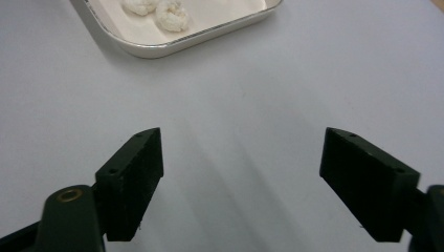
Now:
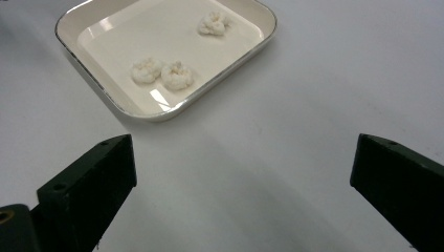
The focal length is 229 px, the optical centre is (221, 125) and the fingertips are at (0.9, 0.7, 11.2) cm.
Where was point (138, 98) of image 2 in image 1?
[124, 28]
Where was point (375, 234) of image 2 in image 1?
[325, 208]
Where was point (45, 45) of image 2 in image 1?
out of view
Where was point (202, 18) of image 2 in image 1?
out of view
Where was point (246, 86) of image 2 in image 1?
[239, 49]
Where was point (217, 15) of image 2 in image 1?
out of view
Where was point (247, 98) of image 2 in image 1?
[238, 60]
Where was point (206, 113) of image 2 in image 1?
[194, 64]
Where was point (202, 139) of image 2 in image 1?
[185, 87]
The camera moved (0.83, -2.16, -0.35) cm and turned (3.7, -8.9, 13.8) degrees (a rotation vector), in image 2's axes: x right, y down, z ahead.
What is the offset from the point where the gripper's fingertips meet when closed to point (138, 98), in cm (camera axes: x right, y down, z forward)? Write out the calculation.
Match in image 1: (124, 28)
Lens distortion: small
With the camera's turn undone = (124, 28) rotated by (-3.7, 8.9, -13.8) degrees = (148, 69)
Disparity in y = 69 - 98 = -29 px
Pixels from centre = 69 - 125 = -56 px
Depth = (focal length × move down - pixels from centre × move ahead) / disparity = (229 × (-2.16) - (-56) × (-0.35)) / (-29) = (-494.64 - 19.6) / (-29) = -514.24 / (-29) = 17.7 cm
Right of the camera = (x - centre x) × depth / focal length = (138 - 221) × 17.7 / 229 = -6.4 cm
Down from the camera = (y - centre y) × depth / focal length = (98 - 125) × 17.7 / 229 = -2.1 cm
Offset = (right, down, depth) - fingertips = (-6.4, -2.1, 17.7) - (0.9, 0.7, 11.2) = (-7.3, -2.8, 6.5) cm
Between the fingers? no
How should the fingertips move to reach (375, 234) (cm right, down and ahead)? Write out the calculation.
Match in image 1: (325, 208)
Lens distortion: small
With the camera's turn undone = (325, 208) rotated by (-3.7, 8.9, -13.8) degrees = (396, 199)
Disparity in y = 199 - 234 = -35 px
Pixels from centre = 199 - 125 = 74 px
Depth = (focal length × move down - pixels from centre × move ahead) / disparity = (229 × (-2.16) - 74 × (-0.35)) / (-35) = (-494.64 - (-25.9)) / (-35) = -468.74 / (-35) = 13.4 cm
Right of the camera ≈ 9.1 cm
Down from the camera ≈ 6.5 cm
Offset = (right, down, depth) - fingertips = (9.1, 6.5, 13.4) - (0.9, 0.7, 11.2) = (8.2, 5.8, 2.2) cm
Between the fingers? no
